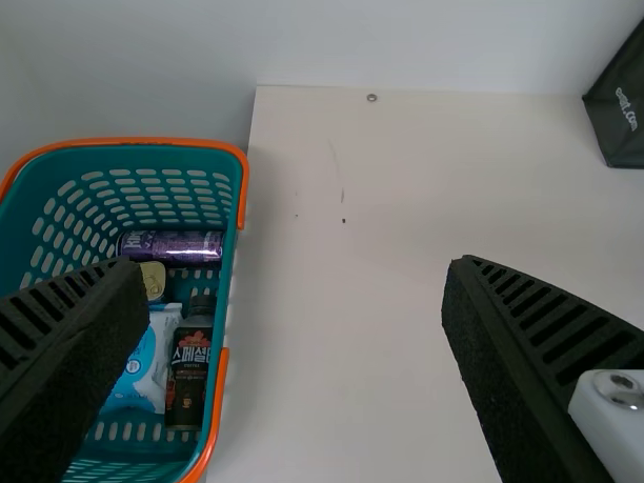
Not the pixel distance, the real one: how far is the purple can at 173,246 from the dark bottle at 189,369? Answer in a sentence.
A string stretched from the purple can at 173,246 to the dark bottle at 189,369 would measure 17.7 cm.

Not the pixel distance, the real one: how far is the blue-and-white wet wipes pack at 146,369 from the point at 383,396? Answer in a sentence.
A string stretched from the blue-and-white wet wipes pack at 146,369 to the point at 383,396 would measure 29.2 cm.

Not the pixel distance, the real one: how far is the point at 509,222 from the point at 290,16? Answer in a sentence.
A string stretched from the point at 509,222 to the point at 290,16 would measure 37.6 cm.

